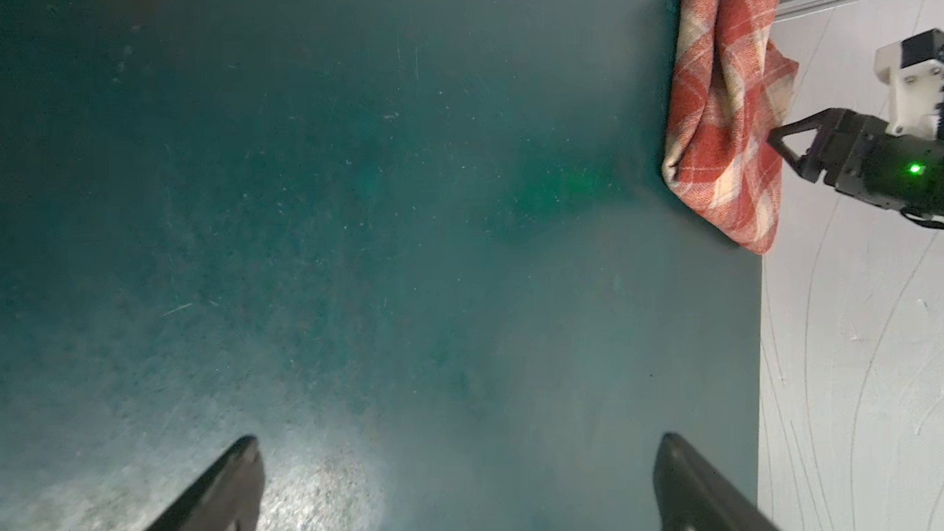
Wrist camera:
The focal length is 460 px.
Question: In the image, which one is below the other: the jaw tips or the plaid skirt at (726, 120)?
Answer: The jaw tips.

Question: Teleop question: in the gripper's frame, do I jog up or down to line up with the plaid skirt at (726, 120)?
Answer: Down.

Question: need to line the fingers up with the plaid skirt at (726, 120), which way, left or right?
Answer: Right.

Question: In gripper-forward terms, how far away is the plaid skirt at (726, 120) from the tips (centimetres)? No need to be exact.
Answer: ~33 cm.

